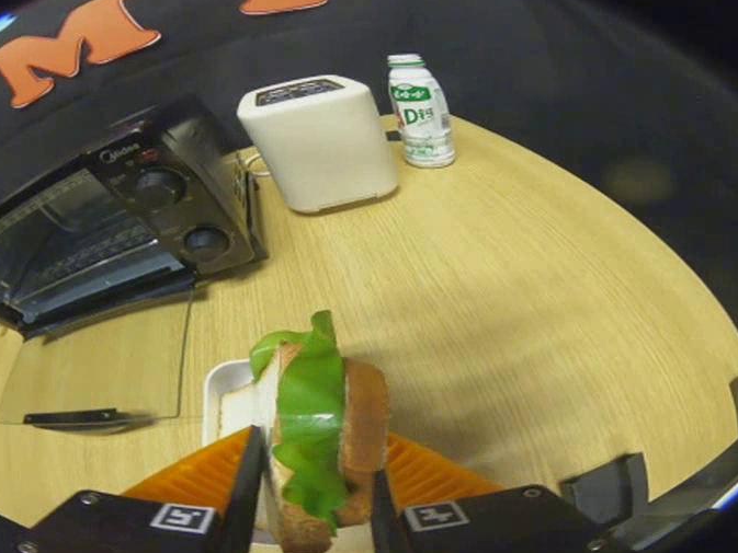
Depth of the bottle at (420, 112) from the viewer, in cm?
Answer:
About 37.9 centimeters
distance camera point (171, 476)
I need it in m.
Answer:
About 0.080 meters
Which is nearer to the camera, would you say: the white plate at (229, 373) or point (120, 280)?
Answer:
The white plate at (229, 373)
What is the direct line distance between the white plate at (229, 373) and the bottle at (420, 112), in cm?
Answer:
About 37.2 centimeters
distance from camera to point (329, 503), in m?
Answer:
About 0.090 meters
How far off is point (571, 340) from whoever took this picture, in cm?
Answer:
About 23.4 centimeters
